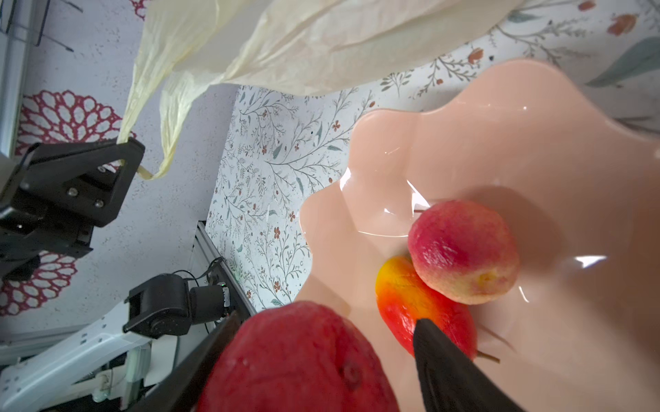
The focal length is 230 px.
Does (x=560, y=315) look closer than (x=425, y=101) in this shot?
Yes

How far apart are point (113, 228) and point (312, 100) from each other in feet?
1.969

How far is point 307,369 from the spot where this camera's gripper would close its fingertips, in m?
0.028

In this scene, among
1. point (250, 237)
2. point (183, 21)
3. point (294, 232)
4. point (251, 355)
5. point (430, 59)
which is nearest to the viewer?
point (251, 355)

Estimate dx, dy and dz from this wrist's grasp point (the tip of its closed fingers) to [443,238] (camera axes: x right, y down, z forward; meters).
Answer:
(0.069, -0.030, 0.042)

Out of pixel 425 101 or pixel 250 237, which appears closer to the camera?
pixel 425 101

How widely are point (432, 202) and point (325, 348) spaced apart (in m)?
0.161

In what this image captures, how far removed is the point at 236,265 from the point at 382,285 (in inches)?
14.89

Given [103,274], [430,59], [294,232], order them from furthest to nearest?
[103,274], [294,232], [430,59]

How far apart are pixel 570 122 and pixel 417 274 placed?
11.9 cm

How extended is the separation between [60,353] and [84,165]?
1.100 ft

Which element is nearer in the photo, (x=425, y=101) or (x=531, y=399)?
(x=531, y=399)

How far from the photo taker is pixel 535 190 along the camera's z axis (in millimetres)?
143

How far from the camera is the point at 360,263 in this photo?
0.227 meters

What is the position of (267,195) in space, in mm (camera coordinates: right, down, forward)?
(-108, -10, 421)

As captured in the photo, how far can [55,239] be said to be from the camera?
0.209 metres

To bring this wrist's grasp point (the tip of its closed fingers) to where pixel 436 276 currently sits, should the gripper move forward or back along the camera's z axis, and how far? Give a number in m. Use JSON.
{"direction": "forward", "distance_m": 0.045}

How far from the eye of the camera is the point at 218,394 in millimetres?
64

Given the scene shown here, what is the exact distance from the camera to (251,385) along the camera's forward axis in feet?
0.210

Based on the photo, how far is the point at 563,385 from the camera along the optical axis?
0.122 meters

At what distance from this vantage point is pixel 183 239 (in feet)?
2.275

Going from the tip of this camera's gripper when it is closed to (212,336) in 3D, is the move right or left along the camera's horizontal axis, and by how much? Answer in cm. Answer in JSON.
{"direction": "left", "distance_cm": 4.0}

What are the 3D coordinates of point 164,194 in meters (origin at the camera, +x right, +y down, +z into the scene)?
(-0.445, -0.018, 0.629)

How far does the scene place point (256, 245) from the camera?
425mm

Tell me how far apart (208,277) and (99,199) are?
1.157 feet

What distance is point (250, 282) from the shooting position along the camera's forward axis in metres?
0.424

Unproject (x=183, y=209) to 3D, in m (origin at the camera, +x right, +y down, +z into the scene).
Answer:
(-0.417, 0.021, 0.670)
